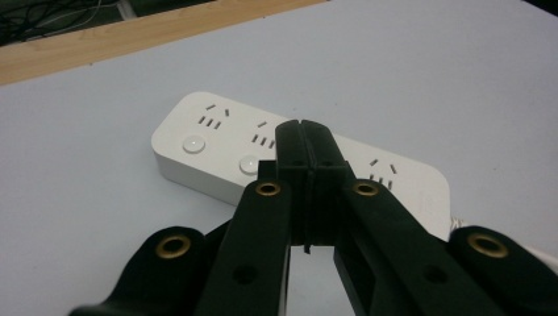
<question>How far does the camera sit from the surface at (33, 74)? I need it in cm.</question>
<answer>29.6 cm</answer>
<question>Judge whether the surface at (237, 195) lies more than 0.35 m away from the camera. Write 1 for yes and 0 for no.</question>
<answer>0</answer>
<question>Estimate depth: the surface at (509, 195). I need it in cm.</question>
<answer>22.9 cm</answer>
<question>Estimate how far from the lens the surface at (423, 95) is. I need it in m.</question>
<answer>0.294 m</answer>
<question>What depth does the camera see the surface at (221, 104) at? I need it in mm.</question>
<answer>222 mm</answer>
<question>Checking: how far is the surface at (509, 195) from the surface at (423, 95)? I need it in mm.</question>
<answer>121 mm</answer>
